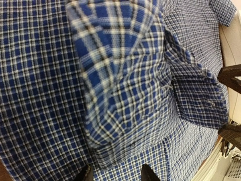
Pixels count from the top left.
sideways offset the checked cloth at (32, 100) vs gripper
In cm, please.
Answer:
left 5.6 centimeters
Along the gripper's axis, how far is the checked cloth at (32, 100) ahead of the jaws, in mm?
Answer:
6 millimeters
